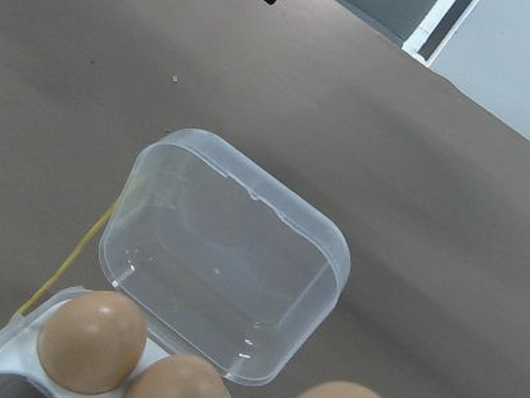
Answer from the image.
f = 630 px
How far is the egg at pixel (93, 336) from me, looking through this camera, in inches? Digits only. 9.8
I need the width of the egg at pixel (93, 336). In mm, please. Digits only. 39
